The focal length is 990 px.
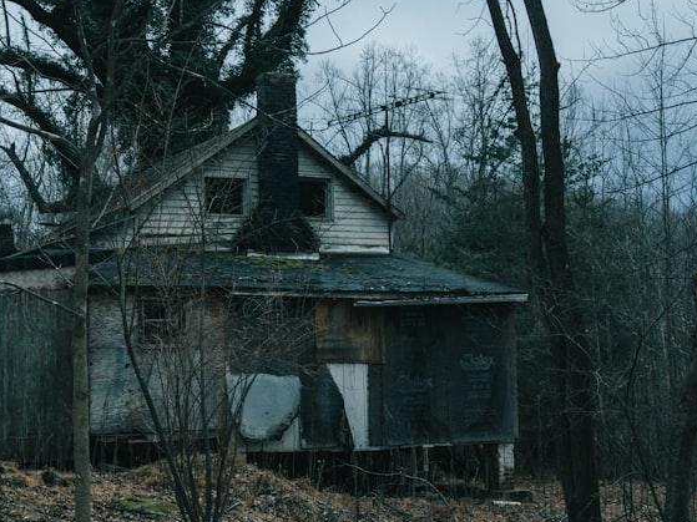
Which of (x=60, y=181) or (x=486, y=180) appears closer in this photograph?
(x=60, y=181)

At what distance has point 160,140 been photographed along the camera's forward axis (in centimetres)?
1077

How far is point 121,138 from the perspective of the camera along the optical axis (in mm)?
10486

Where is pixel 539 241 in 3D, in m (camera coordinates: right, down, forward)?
(2.52, -0.27, 13.39)

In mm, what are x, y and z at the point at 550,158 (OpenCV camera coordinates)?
(2621, -1335, 13125)

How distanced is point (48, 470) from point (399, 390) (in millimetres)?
7055

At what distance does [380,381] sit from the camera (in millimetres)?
17974

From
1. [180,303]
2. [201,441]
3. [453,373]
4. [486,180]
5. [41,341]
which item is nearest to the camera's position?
[180,303]

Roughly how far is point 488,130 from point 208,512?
24.1 meters

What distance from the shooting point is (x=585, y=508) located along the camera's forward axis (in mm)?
12974

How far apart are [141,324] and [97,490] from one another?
2.68m

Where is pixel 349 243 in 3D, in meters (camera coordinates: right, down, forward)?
(0.02, -0.39, 22.12)

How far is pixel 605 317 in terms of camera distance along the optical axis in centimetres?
2794

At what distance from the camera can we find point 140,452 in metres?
16.0

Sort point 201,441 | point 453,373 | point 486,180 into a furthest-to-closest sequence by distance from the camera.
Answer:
point 486,180 → point 453,373 → point 201,441

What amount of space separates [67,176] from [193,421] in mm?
10702

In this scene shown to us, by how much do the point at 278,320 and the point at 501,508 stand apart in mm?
6072

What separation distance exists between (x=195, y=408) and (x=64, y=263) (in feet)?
14.8

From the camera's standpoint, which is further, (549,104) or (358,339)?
(358,339)

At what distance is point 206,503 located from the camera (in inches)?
399

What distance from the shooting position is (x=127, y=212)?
7.35 metres

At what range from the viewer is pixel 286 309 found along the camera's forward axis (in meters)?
16.4

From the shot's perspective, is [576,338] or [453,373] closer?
[576,338]
